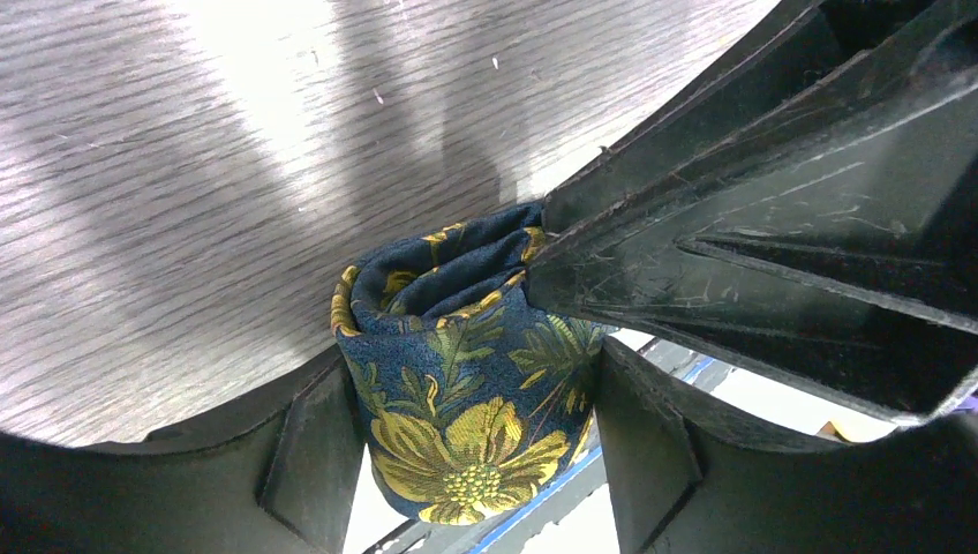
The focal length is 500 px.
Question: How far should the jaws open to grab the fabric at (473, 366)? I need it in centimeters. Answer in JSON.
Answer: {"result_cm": 6.1}

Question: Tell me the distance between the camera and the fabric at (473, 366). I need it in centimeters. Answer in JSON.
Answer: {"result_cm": 10.5}

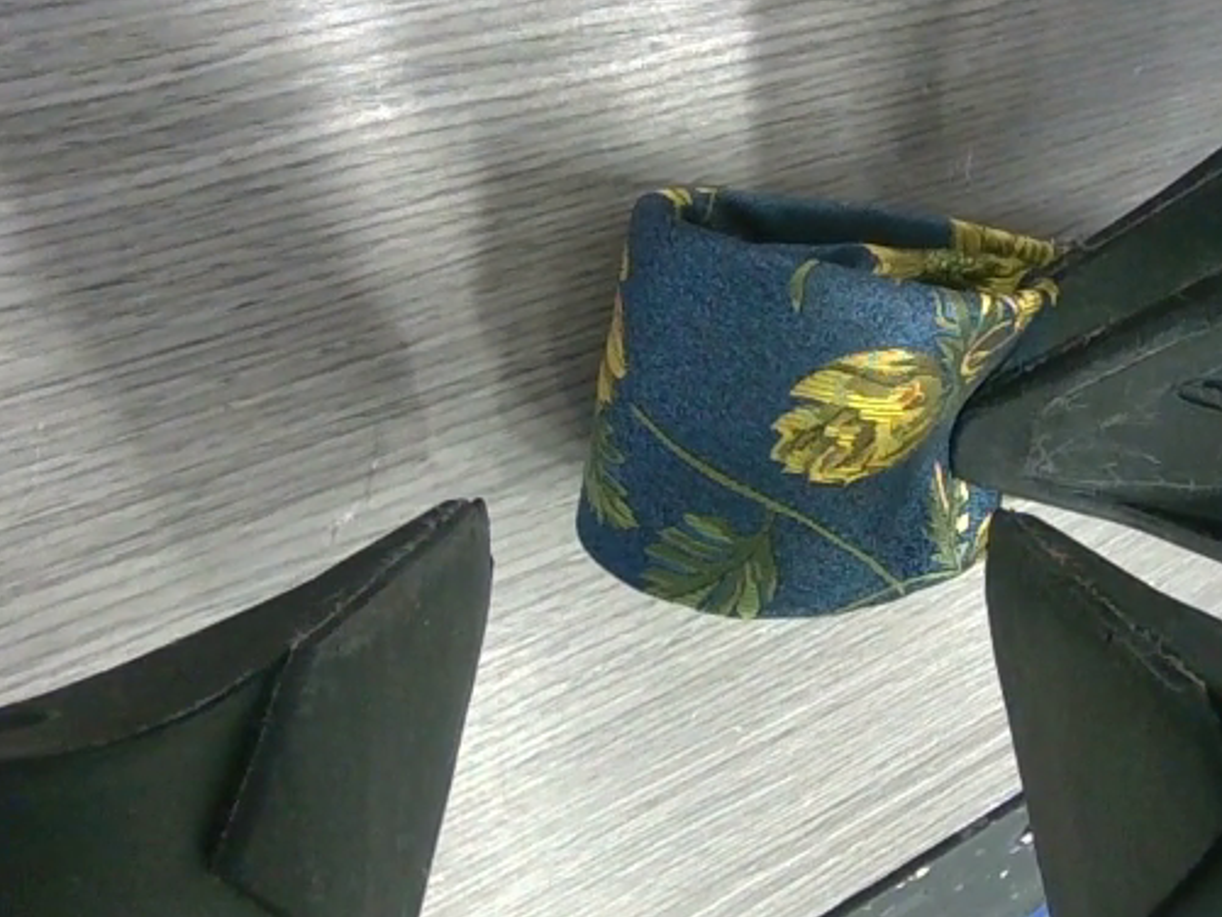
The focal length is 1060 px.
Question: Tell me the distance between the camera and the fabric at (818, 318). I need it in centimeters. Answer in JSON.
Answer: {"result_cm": 13.2}

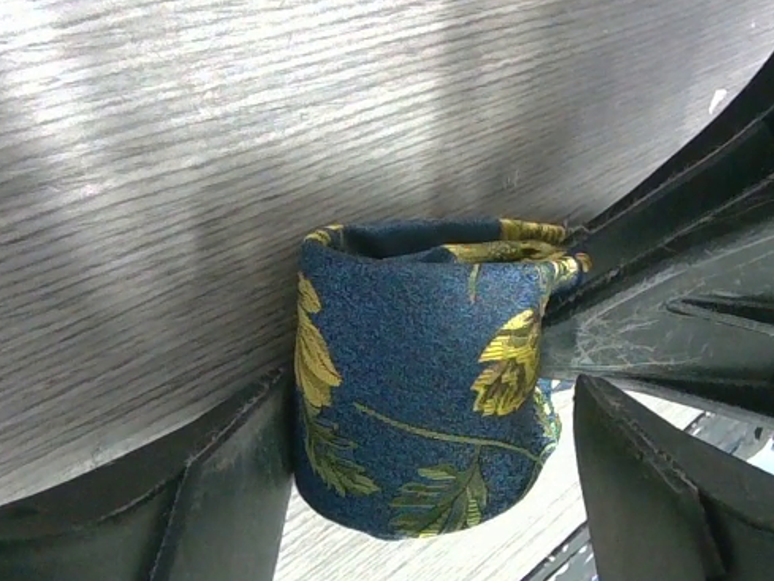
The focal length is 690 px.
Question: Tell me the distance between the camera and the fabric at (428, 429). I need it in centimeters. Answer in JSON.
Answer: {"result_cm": 12.4}

